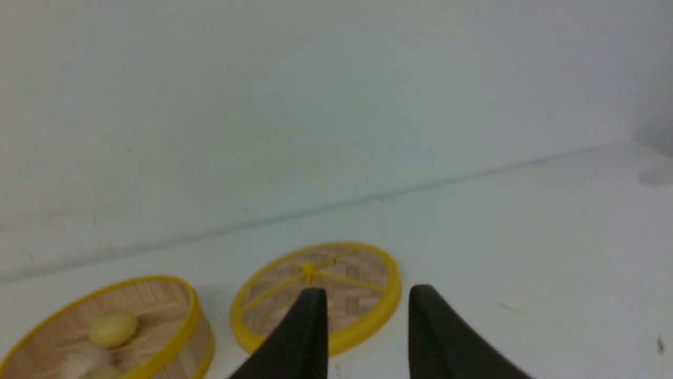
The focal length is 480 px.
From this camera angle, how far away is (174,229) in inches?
33.75

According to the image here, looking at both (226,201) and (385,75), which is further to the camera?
(226,201)

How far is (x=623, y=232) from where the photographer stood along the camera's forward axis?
1.962ft

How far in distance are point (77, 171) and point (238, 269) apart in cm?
32.3

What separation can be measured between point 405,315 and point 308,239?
270 mm

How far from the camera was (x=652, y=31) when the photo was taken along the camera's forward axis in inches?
29.72

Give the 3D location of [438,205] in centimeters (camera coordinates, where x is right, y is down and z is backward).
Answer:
(15.1, 1.1, -78.3)

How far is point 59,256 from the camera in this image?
0.86 meters

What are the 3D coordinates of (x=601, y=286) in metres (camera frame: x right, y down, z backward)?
(0.277, 0.096, -0.522)

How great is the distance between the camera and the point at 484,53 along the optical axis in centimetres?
76.4

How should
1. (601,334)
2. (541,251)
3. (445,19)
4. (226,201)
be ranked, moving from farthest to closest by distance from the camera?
1. (226,201)
2. (445,19)
3. (541,251)
4. (601,334)

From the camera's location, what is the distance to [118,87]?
2.444 ft

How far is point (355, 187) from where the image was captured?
2.798 ft

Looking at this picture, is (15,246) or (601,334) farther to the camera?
(15,246)

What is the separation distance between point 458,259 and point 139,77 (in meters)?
0.55

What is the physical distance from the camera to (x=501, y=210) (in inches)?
28.36

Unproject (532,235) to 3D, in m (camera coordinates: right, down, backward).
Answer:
(0.249, 0.049, -0.640)

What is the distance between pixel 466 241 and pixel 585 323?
0.21 meters

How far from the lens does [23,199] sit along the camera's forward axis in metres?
0.81

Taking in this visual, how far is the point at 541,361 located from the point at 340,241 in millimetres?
365

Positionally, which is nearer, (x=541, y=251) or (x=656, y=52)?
(x=541, y=251)

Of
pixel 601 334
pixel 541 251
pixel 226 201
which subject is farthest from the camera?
pixel 226 201

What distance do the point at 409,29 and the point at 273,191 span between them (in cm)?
35.3
